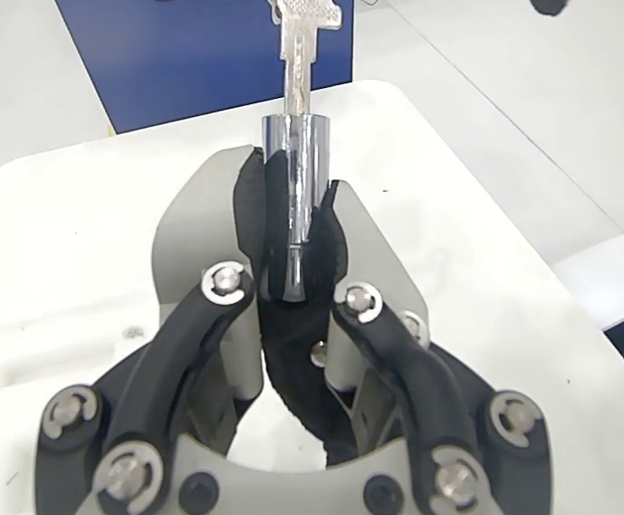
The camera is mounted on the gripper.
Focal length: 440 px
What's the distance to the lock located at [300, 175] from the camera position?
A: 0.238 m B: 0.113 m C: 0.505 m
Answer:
B
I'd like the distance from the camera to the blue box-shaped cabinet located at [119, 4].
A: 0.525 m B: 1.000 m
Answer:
A
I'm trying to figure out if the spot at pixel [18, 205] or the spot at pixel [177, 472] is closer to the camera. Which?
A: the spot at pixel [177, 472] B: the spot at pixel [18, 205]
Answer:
A
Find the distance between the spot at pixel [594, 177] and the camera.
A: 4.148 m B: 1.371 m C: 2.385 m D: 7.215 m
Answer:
B
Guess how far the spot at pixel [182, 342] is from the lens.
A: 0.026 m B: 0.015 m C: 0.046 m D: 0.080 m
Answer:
D
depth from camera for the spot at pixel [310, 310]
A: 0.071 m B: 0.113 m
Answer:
B
